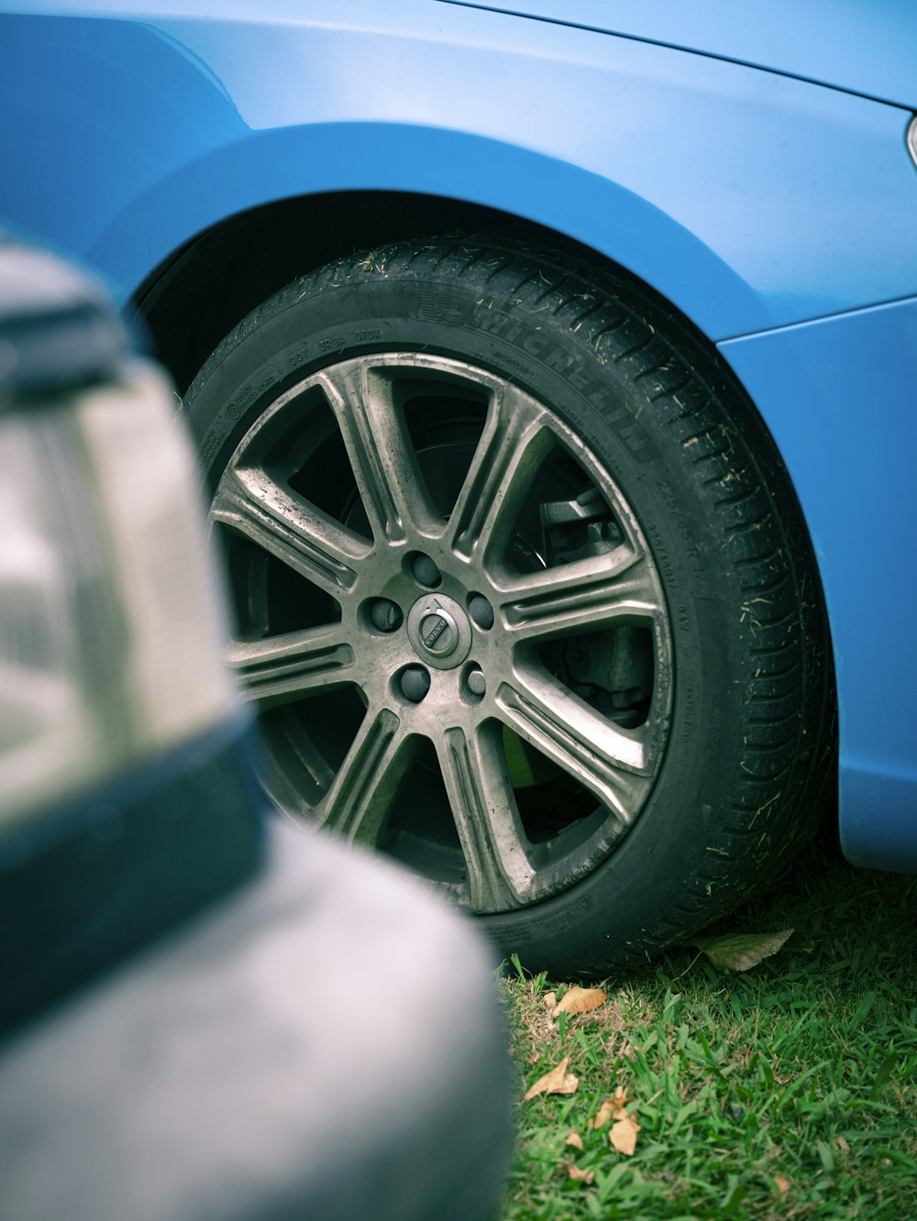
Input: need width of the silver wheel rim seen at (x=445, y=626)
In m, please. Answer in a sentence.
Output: The real-world width of the silver wheel rim seen at (x=445, y=626) is close to 0.490 m.
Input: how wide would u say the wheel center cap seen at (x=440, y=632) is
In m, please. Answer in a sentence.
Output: A gripper closing on the wheel center cap seen at (x=440, y=632) needs an opening of about 0.066 m.
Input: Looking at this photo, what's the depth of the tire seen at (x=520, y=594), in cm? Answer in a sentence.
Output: Looking through the camera, the tire seen at (x=520, y=594) is about 155.1 cm away.
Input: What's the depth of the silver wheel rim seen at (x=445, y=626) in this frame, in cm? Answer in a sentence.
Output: The silver wheel rim seen at (x=445, y=626) has a depth from the camera of 159.2 cm.
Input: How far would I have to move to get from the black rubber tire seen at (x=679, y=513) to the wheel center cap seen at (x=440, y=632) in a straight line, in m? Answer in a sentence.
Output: In the real scene, the black rubber tire seen at (x=679, y=513) and the wheel center cap seen at (x=440, y=632) are separated by 0.243 m, point to point.
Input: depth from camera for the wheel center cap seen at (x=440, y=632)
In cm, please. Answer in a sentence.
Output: In camera coordinates, the wheel center cap seen at (x=440, y=632) has a depth of 159.5 cm.
